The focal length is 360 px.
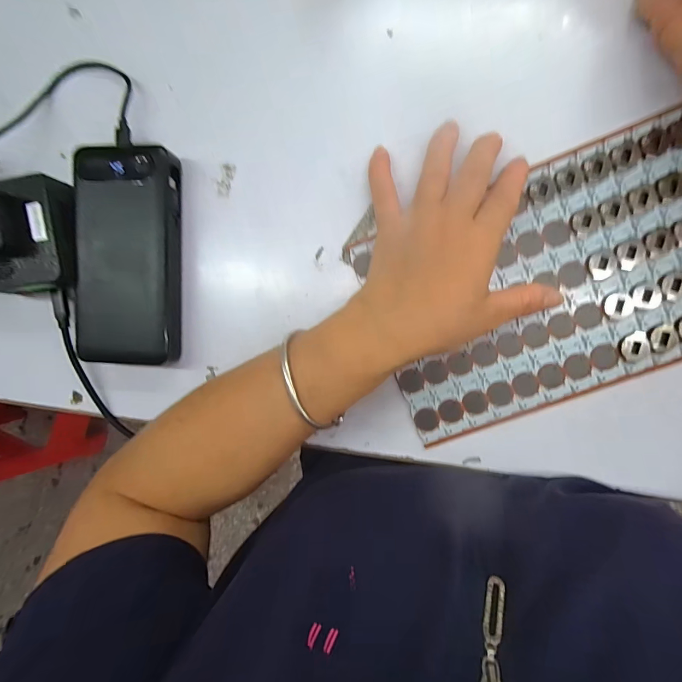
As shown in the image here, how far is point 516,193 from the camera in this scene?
23.3cm

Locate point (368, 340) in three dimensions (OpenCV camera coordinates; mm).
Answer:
(16, 0, 215)

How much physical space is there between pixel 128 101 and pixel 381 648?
1.250ft

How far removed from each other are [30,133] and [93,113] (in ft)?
0.20

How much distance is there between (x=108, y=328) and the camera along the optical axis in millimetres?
278

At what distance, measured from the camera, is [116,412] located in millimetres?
298

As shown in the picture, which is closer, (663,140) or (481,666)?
(481,666)

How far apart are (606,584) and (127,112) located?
0.42 m

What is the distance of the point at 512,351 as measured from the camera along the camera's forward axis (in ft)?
0.84

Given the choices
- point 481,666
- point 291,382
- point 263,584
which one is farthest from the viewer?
point 291,382

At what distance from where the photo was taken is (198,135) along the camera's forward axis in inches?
11.03

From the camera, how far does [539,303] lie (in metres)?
0.24

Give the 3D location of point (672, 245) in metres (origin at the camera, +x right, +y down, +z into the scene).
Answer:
(0.217, -0.062, 0.238)

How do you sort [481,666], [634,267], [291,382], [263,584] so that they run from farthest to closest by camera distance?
1. [634,267]
2. [291,382]
3. [263,584]
4. [481,666]

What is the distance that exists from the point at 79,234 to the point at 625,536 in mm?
391

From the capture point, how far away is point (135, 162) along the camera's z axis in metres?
0.26

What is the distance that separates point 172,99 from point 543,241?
11.61 inches

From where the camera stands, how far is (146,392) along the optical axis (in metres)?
0.29

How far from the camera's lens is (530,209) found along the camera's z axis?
0.25 meters

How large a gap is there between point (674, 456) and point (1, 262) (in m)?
0.50

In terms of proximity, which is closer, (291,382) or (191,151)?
(291,382)

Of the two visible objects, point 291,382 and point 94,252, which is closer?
point 291,382

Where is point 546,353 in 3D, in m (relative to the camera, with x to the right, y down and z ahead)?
(0.143, 0.009, 0.254)
